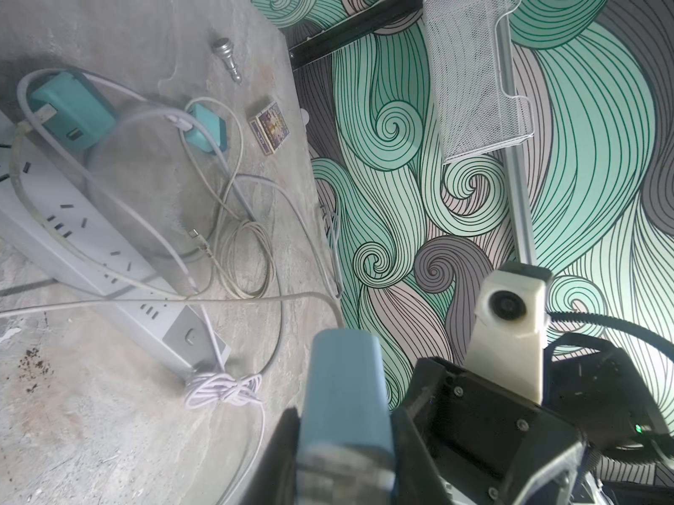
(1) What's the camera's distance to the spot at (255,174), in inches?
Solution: 18.1in
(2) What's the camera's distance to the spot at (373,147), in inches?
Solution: 26.5in
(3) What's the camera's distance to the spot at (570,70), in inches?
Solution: 20.4in
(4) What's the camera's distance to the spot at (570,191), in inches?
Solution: 21.4in
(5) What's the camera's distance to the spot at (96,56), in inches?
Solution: 10.7in
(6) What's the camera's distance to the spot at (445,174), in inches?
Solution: 24.7in
